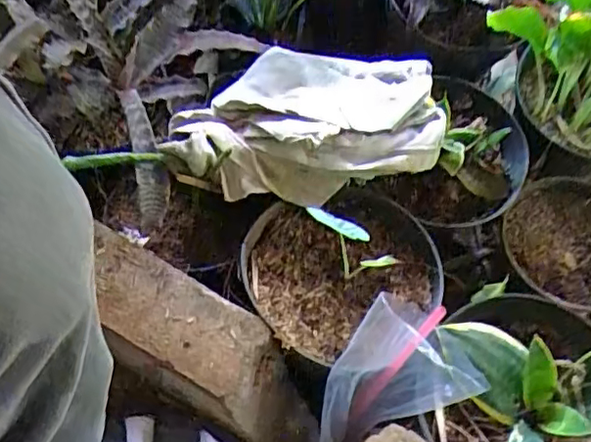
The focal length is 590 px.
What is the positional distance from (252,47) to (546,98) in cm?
33.2

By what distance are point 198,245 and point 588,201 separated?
409 mm

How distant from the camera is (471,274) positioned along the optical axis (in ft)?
2.375

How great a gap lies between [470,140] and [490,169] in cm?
4.6

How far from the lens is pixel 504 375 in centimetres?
50.1

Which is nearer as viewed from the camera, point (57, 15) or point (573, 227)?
point (57, 15)

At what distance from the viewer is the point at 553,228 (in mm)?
627

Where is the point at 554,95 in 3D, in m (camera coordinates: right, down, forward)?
(0.289, -0.140, 0.661)

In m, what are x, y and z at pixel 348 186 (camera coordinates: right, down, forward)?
(0.052, -0.034, 0.582)

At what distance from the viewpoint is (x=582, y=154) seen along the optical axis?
24.81 inches

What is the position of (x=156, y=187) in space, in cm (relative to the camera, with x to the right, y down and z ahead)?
(-12.9, -3.1, 55.0)

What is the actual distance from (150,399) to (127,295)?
0.135 meters

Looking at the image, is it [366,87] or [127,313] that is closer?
[127,313]

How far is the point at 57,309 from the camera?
20.2 centimetres

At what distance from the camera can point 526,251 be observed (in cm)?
62.2

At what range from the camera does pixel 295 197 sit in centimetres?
59.5

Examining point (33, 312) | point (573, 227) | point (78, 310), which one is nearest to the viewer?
point (33, 312)

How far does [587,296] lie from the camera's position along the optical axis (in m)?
0.612

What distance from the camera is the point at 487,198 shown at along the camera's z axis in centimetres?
62.5

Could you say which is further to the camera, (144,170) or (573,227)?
(573,227)

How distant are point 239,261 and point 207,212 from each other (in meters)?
0.057

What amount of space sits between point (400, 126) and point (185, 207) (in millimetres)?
218

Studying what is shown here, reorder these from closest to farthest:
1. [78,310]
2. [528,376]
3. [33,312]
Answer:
[33,312]
[78,310]
[528,376]
